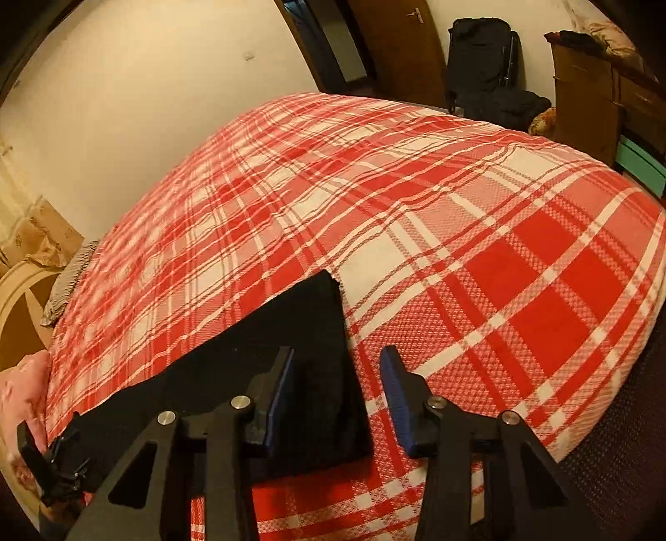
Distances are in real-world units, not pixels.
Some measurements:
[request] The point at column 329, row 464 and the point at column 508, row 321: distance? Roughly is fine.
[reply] 0.10 meters
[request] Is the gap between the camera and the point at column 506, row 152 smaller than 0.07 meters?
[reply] no
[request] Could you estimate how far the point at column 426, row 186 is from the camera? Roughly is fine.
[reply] 0.20 meters
